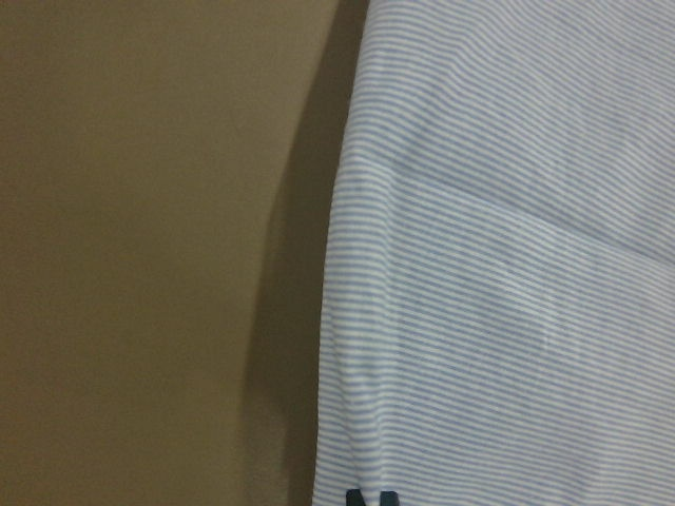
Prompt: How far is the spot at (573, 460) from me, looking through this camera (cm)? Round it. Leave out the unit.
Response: 19

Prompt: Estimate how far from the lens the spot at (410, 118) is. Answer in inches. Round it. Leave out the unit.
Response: 6

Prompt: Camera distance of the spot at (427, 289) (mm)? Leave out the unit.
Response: 168

